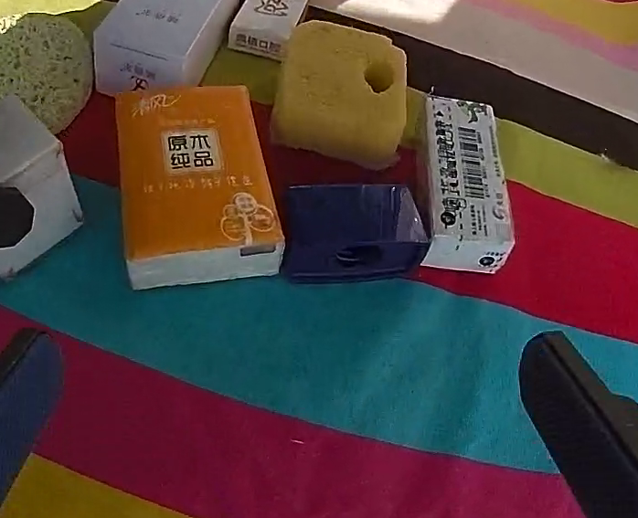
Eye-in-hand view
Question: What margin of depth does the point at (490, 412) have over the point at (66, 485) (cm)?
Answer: 4.0

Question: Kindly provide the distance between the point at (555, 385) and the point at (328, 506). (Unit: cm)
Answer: 10.0

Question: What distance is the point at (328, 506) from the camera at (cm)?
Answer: 16.7

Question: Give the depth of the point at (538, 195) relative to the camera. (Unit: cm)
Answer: 24.8

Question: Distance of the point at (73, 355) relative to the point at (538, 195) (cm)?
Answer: 20.7

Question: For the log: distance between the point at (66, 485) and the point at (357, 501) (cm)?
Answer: 9.0

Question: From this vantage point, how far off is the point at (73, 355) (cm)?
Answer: 17.2

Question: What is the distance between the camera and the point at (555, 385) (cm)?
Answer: 9.2

